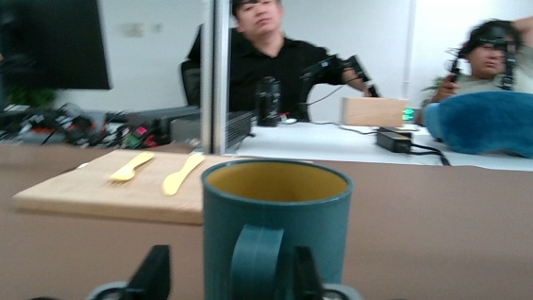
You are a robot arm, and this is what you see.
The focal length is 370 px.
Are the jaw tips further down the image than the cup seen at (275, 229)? Yes.
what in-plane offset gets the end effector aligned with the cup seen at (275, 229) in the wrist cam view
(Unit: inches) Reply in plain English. For the TCP to aim directly at the cup seen at (275, 229), the required in-plane correction is 0.8 in right and 0.9 in up.
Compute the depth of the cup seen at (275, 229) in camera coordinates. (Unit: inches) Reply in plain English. From the viewpoint of this photo, the cup seen at (275, 229) is 6.4 in away.
